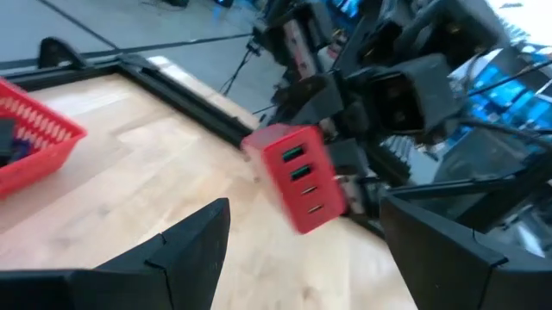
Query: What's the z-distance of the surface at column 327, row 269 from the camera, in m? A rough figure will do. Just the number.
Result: 0.42
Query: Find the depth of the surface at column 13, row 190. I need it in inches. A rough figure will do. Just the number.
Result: 11
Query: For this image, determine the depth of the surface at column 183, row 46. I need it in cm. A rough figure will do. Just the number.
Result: 314
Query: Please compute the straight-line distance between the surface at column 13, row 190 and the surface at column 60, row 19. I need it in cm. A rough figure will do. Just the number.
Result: 272
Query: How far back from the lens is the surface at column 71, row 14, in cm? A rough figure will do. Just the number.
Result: 238
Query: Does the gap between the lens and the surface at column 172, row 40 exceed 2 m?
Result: Yes
